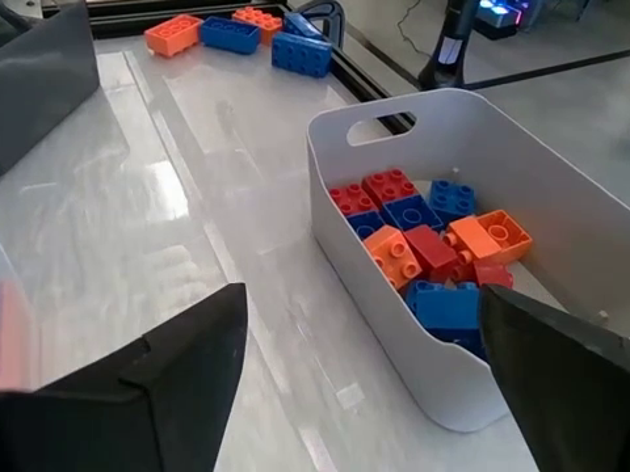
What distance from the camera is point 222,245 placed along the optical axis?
29.9 cm

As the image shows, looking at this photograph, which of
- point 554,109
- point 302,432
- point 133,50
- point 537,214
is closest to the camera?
point 302,432

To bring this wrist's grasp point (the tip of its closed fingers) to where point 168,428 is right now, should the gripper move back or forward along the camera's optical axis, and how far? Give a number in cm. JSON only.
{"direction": "back", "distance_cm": 4.4}

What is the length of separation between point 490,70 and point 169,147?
2.460 m

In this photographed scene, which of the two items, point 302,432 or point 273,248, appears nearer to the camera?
point 302,432

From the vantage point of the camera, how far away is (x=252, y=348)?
247mm

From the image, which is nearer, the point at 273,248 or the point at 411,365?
the point at 411,365

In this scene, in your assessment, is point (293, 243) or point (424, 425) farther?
point (293, 243)

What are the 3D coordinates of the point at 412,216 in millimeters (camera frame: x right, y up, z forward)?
(68, 13, 296)

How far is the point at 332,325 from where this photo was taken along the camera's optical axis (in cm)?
26.1

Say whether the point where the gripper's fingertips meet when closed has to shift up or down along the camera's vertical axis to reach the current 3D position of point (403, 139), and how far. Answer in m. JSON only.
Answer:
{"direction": "up", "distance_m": 0.089}

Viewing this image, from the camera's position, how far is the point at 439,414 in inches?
8.42

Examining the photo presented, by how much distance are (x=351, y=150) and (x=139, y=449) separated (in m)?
0.261

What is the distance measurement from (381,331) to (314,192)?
97 mm

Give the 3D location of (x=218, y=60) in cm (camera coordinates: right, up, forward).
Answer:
(-10.9, 19.9, 48.2)

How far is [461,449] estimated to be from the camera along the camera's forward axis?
21.7 centimetres

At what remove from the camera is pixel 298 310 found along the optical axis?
0.877ft

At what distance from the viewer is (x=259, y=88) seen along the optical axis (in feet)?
1.463

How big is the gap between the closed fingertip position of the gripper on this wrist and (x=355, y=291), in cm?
15.6

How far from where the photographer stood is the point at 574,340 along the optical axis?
0.072 meters

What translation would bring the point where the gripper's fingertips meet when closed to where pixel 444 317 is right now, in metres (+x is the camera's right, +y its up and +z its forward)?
(0.051, -0.021, 0.095)

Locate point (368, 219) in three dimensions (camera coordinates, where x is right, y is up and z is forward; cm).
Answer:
(3.5, 1.1, 28.2)

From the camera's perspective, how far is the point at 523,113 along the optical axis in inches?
81.96

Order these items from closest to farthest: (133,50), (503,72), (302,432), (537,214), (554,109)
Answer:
(302,432) → (537,214) → (133,50) → (554,109) → (503,72)

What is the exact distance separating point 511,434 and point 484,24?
2.995m

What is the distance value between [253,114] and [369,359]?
10.54 inches

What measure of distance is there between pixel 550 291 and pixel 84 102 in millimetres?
431
